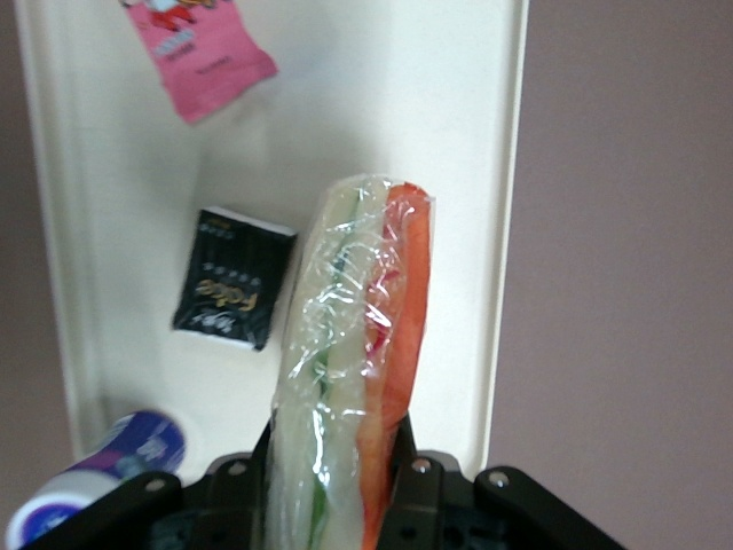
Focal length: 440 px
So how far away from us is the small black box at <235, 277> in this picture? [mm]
Around 240 mm.
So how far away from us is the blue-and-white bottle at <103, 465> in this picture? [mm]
Around 227 mm.
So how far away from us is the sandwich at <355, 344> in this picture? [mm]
Around 125 mm.
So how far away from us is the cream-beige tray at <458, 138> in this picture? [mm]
Around 254 mm.
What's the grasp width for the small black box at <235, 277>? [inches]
Around 2.0 in.
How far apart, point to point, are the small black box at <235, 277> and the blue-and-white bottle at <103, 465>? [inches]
Around 4.7 in.
